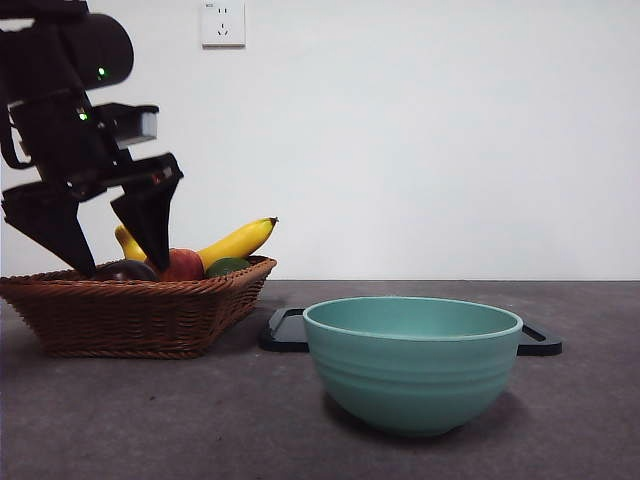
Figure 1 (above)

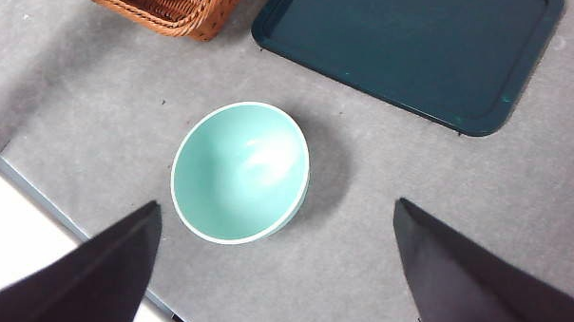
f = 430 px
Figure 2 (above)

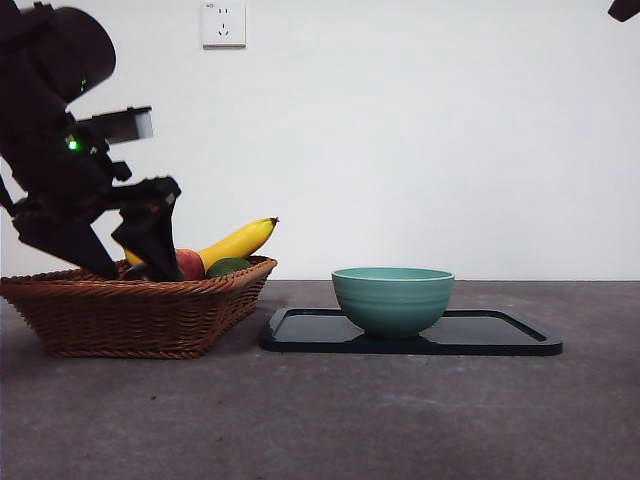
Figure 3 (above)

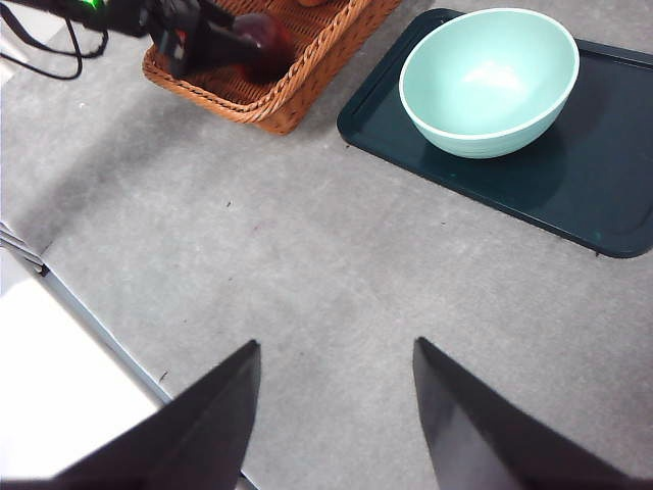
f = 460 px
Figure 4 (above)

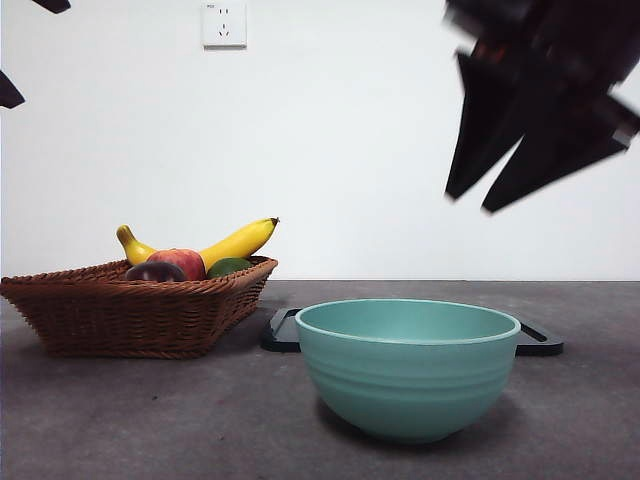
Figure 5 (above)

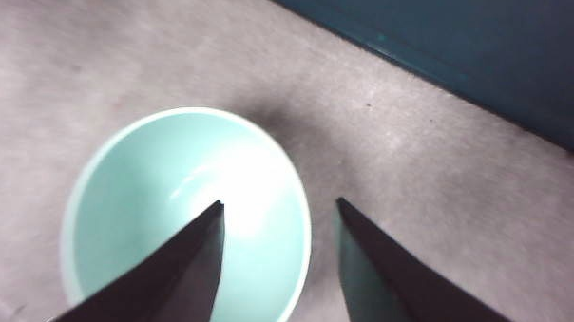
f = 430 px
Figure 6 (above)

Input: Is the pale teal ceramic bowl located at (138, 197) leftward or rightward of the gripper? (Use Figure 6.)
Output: Easy: left.
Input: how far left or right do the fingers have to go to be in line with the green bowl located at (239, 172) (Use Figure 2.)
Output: Roughly 36 mm to the left for the green bowl located at (239, 172).
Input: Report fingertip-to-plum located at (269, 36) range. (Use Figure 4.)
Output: Estimated at 390 mm.
